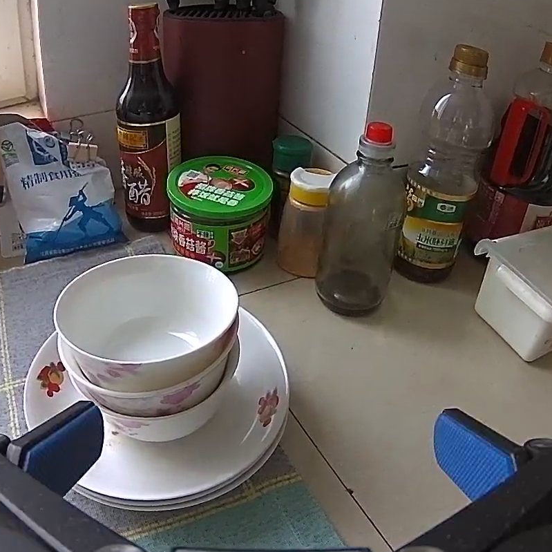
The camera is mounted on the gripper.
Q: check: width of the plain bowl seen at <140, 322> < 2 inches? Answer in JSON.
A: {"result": false}
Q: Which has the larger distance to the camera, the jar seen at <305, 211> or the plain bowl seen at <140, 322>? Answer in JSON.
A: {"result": "jar"}
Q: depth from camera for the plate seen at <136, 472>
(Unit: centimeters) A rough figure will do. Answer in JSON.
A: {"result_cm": 31}
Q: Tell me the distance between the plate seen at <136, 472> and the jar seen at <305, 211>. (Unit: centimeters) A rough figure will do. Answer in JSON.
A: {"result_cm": 28}
